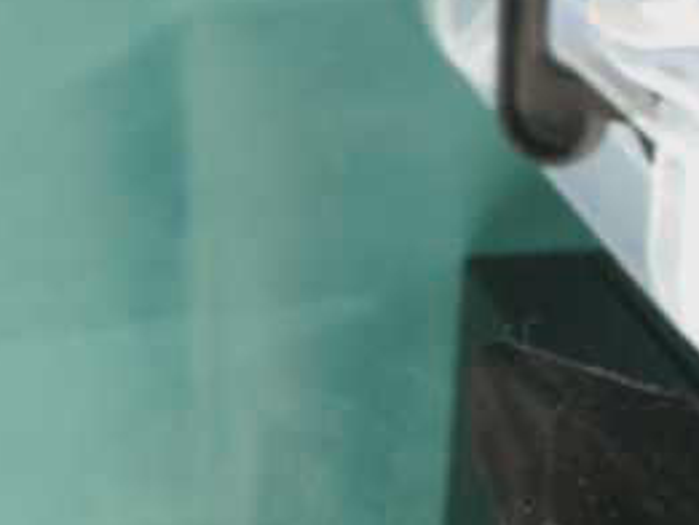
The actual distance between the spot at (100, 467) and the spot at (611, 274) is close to 140 mm.
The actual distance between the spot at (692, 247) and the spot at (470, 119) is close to 170 mm.
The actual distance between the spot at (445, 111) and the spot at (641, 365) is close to 81 mm.
